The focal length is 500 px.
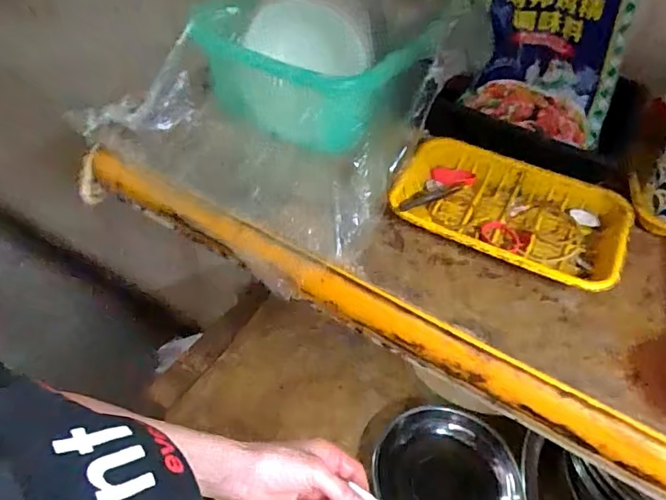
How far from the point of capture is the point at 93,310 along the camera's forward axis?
5.325 ft

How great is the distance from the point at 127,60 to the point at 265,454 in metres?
0.75

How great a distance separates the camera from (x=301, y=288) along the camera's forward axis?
14.70 inches

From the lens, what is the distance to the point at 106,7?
2.706 ft

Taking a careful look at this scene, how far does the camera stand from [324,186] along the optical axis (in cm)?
39.7

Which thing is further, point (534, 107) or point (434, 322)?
point (534, 107)

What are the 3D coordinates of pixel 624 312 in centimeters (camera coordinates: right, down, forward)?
(21.1, 4.5, 36.0)

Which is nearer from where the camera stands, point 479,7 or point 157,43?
point 479,7

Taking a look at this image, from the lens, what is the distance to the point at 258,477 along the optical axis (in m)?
0.42

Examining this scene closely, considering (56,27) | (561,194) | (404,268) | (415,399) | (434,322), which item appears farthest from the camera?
(56,27)

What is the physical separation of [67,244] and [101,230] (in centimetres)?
12.7

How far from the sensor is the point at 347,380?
729 millimetres

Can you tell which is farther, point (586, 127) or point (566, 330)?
point (586, 127)

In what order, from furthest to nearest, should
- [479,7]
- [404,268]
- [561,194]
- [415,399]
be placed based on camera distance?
[415,399] > [479,7] > [561,194] > [404,268]

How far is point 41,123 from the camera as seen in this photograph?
1404mm

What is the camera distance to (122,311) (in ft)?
5.36

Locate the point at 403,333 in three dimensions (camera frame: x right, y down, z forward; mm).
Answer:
(49, 58, 347)

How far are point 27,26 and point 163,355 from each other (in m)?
0.66

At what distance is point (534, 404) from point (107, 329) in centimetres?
157.6

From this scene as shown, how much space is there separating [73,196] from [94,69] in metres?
0.72

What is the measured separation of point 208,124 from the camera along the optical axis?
0.46 meters

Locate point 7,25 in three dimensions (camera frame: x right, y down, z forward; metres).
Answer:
(-0.613, -0.423, 0.939)

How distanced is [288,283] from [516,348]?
168 mm
